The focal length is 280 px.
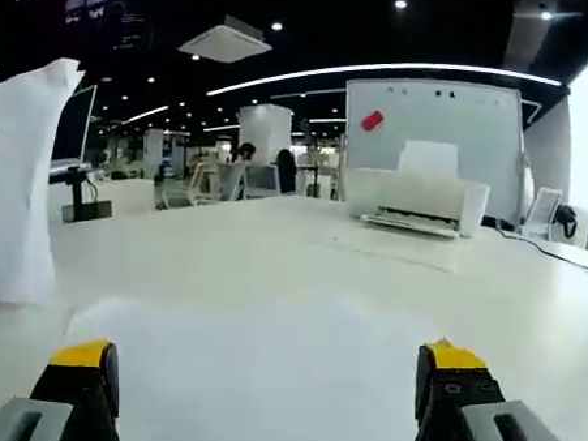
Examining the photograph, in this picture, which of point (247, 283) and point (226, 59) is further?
point (226, 59)

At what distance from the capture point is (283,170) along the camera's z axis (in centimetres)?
324.1

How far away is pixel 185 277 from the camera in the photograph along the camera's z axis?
1.025 ft

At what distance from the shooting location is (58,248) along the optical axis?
0.34 metres

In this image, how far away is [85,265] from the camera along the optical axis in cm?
29.8

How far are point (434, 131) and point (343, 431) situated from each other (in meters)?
1.24

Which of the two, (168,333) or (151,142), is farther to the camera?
(151,142)

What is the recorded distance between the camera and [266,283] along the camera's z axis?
31.9 centimetres

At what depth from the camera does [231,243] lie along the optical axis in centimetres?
47.0

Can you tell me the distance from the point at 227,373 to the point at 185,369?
30mm

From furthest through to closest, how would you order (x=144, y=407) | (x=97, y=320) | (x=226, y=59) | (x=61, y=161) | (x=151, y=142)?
(x=151, y=142)
(x=226, y=59)
(x=61, y=161)
(x=97, y=320)
(x=144, y=407)

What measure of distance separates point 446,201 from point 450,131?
1.914 feet

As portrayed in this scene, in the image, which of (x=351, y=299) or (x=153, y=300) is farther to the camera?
(x=351, y=299)

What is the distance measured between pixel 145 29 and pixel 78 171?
0.48 m

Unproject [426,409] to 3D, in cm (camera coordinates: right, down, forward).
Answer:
(4.4, 5.8, 6.4)

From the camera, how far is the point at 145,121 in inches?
180.80

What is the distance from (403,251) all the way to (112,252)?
0.50 meters

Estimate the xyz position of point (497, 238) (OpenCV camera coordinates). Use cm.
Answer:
(59.7, 4.8, 63.9)

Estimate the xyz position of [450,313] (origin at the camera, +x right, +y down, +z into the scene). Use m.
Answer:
(0.175, 0.101, 0.256)

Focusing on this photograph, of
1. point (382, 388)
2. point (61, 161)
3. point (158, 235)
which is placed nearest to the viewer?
point (382, 388)

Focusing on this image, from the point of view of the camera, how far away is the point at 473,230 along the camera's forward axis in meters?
0.61

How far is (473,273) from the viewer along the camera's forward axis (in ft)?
1.24

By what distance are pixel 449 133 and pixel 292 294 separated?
112.1 centimetres
